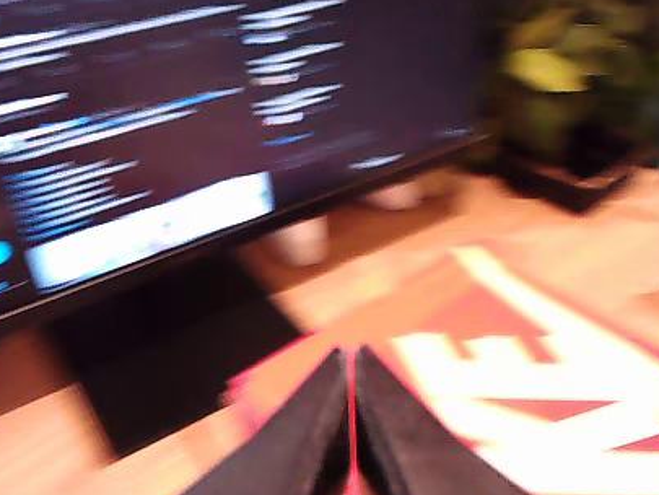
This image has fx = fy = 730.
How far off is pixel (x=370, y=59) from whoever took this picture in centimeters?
About 49.8 cm
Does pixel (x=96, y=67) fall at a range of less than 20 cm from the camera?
Nope
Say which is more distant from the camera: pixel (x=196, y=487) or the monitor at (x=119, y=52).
The monitor at (x=119, y=52)
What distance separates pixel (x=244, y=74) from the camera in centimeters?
About 45.5 cm
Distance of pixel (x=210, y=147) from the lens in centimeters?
About 46.5 cm
